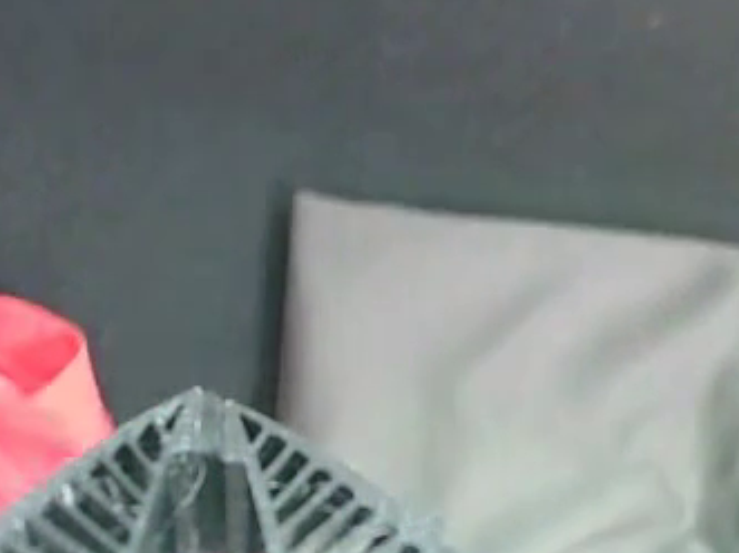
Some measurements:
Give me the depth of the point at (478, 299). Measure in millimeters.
Depth: 313 mm.
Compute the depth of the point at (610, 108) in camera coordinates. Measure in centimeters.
Somewhere near 37 cm.
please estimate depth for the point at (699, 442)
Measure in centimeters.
It's roughly 32 cm from the lens.
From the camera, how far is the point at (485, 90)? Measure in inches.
Roughly 14 in.
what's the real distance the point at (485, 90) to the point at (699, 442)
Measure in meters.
0.14 m
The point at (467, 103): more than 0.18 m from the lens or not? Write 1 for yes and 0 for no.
1
